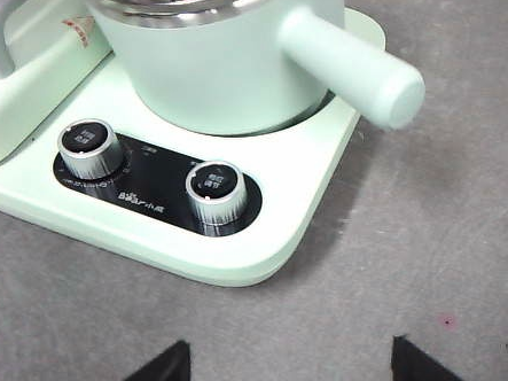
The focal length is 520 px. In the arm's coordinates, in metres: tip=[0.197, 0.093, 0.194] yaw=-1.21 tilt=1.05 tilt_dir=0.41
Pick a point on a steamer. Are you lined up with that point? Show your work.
Steamer: at (223, 62)
Spot straight below the gripper: below the picture
Offset right in the picture ≈ -0.042 m
Offset up in the picture ≈ 0.198 m
Picture right, in the arm's axes = (cos(yaw), sin(yaw)) = (cos(-1.21), sin(-1.21)) = (0.353, -0.936)
Picture up, in the arm's axes = (-sin(yaw), cos(yaw)) = (0.936, 0.353)
Move = offset right × picture right + offset up × picture up = -0.042 × (0.353, -0.936) + 0.198 × (0.936, 0.353) = (0.171, 0.109) m
Target = tip + move = (0.197, 0.093) + (0.171, 0.109) = (0.368, 0.202) m
Distance to move = √(0.171² + 0.109²) = 0.203 m
Lined up (within 0.02 m)? 0.203 ≥ 0.02, so no
